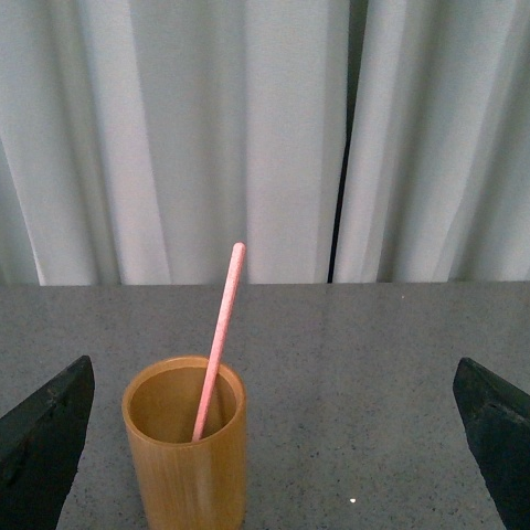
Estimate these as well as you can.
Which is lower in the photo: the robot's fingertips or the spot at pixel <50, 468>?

the spot at pixel <50, 468>

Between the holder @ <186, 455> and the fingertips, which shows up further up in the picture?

the fingertips

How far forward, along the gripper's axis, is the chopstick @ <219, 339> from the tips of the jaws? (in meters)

0.170 meters

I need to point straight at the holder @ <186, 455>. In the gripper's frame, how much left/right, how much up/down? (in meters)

left: 0.034 meters, then down: 0.160 meters

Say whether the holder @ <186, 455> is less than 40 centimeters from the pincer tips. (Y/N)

Y

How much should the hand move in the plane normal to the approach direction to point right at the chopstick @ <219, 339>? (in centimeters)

left: 1.5 centimeters, then down: 12.8 centimeters

